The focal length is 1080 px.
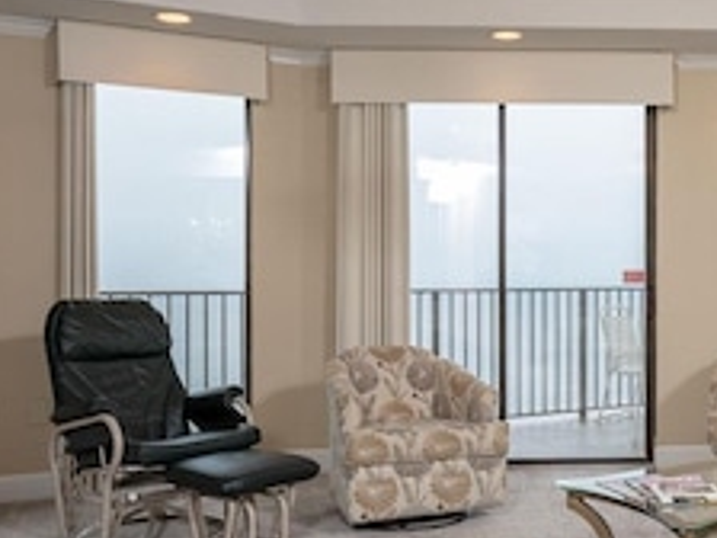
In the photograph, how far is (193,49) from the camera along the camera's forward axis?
624cm

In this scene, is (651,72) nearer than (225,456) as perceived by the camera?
No

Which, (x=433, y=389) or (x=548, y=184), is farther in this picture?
(x=548, y=184)

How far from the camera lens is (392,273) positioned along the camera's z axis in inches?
250

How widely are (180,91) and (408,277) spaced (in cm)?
158

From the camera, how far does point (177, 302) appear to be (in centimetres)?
656

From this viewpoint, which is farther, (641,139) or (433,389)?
(641,139)

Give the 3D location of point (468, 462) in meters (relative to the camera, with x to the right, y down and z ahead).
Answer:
(0.51, 0.89, 4.92)

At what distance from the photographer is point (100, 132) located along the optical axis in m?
6.33

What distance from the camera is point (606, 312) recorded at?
7707 millimetres

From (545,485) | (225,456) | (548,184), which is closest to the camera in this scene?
(225,456)

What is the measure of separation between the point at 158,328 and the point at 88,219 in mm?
909

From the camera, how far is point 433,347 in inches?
278

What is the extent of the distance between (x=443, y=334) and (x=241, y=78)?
2027 millimetres

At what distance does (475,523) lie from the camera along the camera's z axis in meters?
4.94

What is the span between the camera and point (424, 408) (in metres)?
5.43

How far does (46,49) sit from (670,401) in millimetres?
3918

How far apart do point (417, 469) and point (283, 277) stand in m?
1.97

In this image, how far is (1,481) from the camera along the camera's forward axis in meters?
5.92

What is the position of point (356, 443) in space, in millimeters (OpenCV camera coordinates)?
(3, 776, 4855)

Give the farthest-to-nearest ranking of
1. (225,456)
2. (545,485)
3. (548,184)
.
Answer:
(548,184) > (545,485) > (225,456)

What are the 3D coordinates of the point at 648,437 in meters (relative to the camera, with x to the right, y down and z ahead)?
(1.77, 1.03, 6.41)

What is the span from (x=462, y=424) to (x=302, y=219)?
194cm
